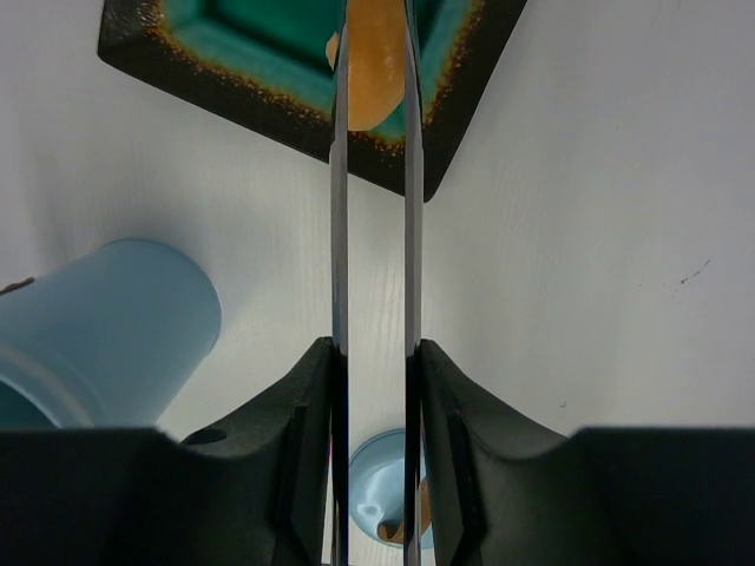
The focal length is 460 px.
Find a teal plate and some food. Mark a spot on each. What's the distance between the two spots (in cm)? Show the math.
Teal plate: pixel (244, 59), depth ≈ 25.9 cm
Food: pixel (375, 20), depth ≈ 17.4 cm
Difference in the image plane ≈ 8.0 cm
Depth difference = 25.9 − 17.4 = 8.5 cm
Distance = √(difference in the image plane² + depth difference²) = √(8.0² + 8.5²) = 11.7 cm
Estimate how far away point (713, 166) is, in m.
0.283
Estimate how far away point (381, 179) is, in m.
0.272
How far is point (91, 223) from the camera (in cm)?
31.0
